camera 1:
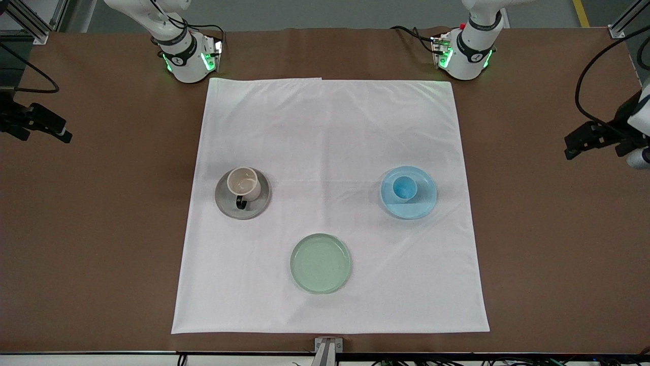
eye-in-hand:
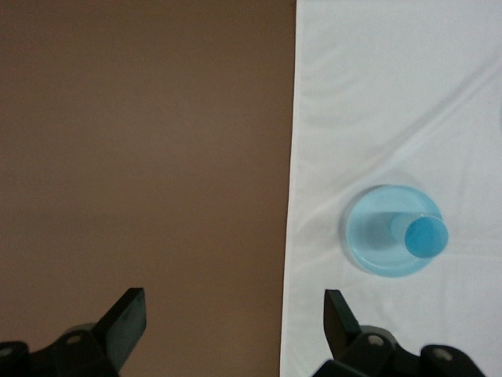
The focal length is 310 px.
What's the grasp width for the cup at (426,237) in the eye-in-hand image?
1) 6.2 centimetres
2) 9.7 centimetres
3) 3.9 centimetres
2) 9.7 centimetres
